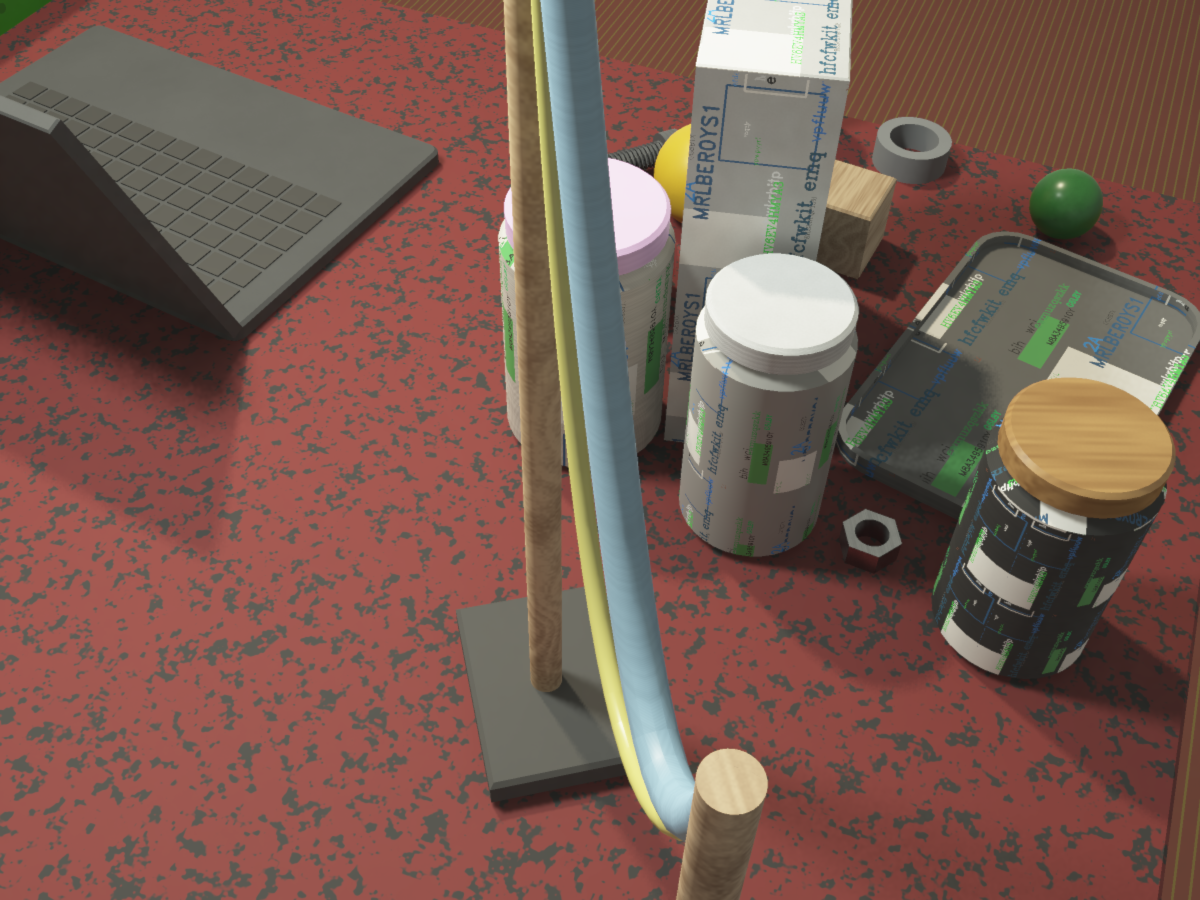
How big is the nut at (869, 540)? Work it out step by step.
Physical size ≈ 2.9 cm
Edges: (841, 531), (898, 551)
Size in the image = √((898 − 841)² + (551 − 531)²) = 60 px
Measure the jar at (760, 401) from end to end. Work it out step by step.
Physical size ≈ 14.7 cm
Edges: (726, 551), (795, 256)
Size in the image = √((795 − 726)² + (551 − 256)²) = 303 px
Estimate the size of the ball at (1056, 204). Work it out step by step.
Physical size ≈ 4.2 cm
Edges: (1029, 204), (1102, 204)
Size in the image = 1102 − 1029 = 73 px
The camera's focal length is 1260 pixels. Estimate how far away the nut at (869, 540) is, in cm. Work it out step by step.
Depth = focal length × physical size / size in the image = 1260 × 2.9 / 60 = 60.9 cm
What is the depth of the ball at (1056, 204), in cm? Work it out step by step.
Depth = focal length × physical size / size in the image = 1260 × 4.2 / 73 = 72.5 cm
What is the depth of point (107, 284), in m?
0.736
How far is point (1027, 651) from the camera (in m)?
0.551
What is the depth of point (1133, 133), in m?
2.469
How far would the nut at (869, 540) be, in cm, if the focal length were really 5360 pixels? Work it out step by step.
Depth = focal length × physical size / size in the image = 5360 × 2.9 / 60 = 259.1 cm
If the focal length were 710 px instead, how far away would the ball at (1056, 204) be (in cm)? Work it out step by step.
Depth = focal length × physical size / size in the image = 710 × 4.2 / 73 = 40.8 cm
